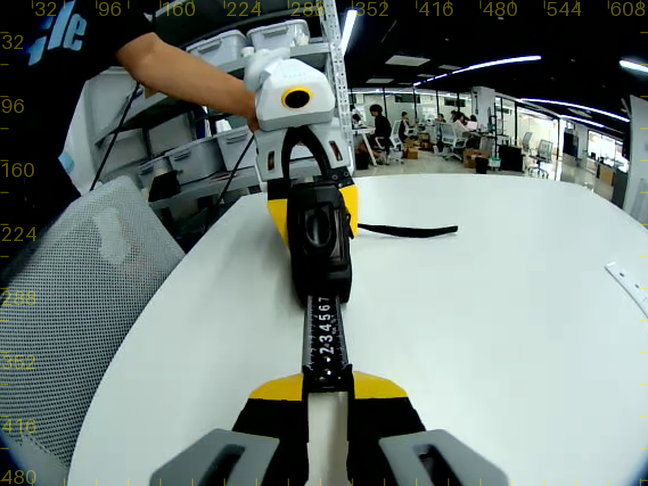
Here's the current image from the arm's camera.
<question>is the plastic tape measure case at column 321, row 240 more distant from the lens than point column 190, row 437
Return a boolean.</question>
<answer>true</answer>
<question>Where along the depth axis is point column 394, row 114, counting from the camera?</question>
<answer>It's 530.4 cm away.</answer>
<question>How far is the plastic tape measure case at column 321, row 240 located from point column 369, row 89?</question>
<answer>I'd say 639.9 cm.</answer>
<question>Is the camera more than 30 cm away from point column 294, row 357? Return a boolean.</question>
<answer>false</answer>
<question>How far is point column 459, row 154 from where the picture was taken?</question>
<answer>Close to 413.0 cm.</answer>
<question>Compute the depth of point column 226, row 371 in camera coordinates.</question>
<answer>Approximately 13.8 cm.</answer>
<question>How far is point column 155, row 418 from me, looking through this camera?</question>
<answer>Looks like 9.9 cm.</answer>
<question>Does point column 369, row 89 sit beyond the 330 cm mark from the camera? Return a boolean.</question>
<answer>true</answer>
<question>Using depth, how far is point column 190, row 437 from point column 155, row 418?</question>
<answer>3.6 cm</answer>
